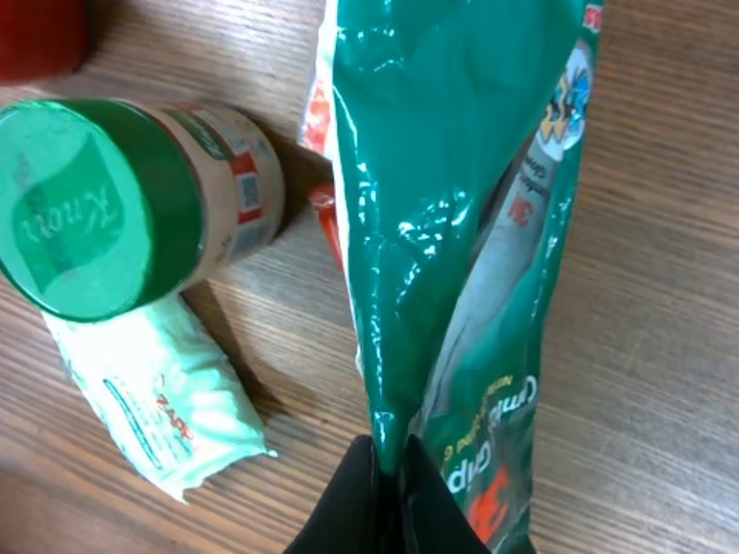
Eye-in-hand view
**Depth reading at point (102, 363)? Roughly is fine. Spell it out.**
Nine inches

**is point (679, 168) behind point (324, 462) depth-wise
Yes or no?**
No

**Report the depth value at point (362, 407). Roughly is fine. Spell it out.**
Nine inches

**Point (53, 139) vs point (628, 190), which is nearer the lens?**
Point (53, 139)

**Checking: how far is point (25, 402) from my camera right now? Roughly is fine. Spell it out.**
Twelve inches

